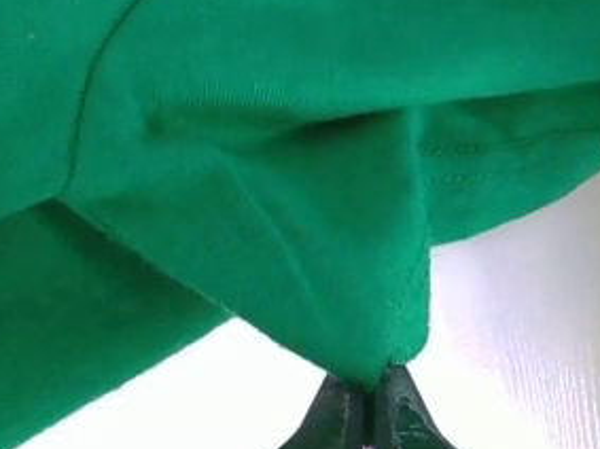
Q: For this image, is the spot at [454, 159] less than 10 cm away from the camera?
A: No.
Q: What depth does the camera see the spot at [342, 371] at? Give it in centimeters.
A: 13.7 cm.
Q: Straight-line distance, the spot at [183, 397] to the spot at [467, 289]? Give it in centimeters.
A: 8.1 cm.
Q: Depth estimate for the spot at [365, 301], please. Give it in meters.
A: 0.147 m.
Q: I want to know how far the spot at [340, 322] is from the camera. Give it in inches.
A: 5.7 in.
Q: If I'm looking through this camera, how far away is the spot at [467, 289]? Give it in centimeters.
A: 20.7 cm.
